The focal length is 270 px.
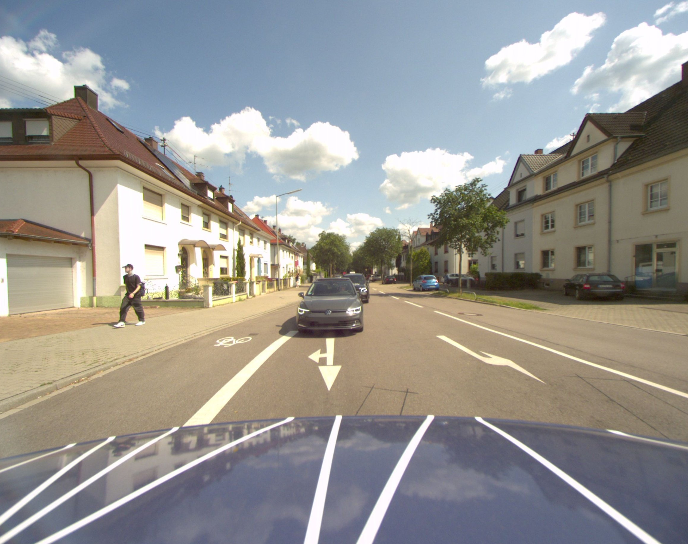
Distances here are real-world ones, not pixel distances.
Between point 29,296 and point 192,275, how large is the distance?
306 inches

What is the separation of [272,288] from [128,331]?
15939 mm

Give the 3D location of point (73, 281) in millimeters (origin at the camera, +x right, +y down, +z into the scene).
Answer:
(-11462, 414, 11294)

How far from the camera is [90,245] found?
447 inches

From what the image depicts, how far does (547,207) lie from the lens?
2209cm

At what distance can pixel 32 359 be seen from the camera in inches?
198

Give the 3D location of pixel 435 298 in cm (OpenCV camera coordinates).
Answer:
(656, 190, 1962)

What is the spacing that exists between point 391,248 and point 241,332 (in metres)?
45.5

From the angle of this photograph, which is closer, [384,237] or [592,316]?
[592,316]

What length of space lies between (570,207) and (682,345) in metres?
16.8

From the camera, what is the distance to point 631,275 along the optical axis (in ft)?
51.7

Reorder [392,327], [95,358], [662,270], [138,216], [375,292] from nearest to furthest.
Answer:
[95,358]
[392,327]
[138,216]
[662,270]
[375,292]

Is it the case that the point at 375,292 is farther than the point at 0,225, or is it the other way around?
the point at 375,292

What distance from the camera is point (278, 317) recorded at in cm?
1083

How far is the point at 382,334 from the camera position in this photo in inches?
299

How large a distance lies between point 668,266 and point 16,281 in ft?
103

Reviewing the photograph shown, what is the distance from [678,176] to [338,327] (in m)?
18.8

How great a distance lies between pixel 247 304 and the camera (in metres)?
14.3

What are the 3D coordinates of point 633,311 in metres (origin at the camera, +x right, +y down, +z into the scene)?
(12.18, 1.66, 11.63)

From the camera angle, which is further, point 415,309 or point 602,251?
point 602,251

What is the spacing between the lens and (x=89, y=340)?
6477 mm

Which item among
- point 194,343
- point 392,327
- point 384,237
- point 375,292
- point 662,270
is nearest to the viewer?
point 194,343

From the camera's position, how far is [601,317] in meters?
10.5
